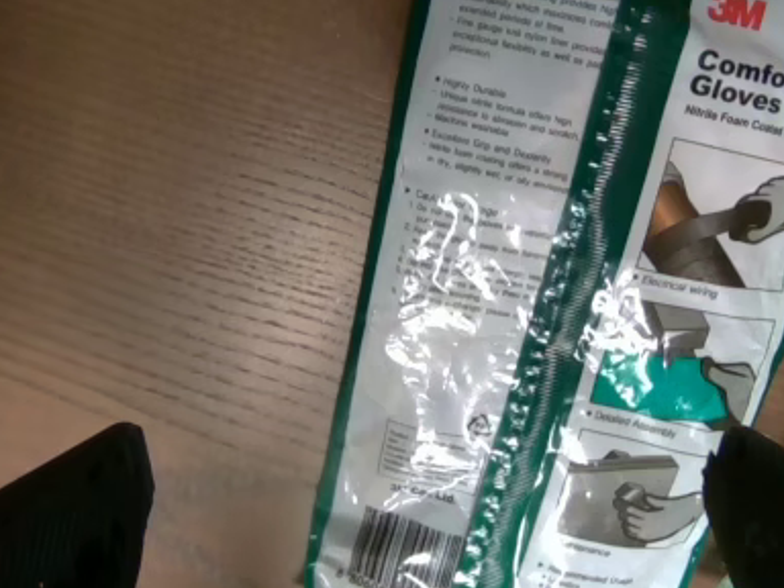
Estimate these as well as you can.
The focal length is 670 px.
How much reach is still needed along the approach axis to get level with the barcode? Approx. 85 mm.
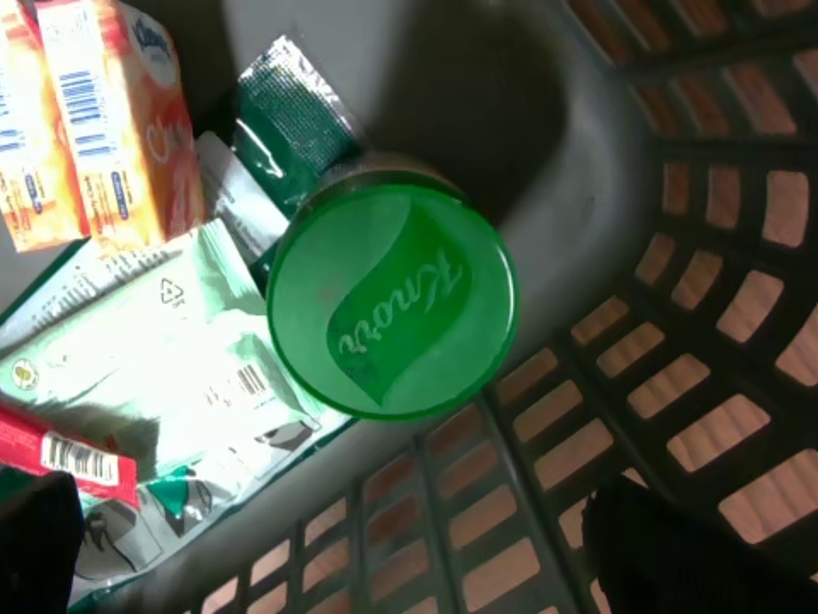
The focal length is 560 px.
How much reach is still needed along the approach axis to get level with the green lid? Approx. 60 mm.
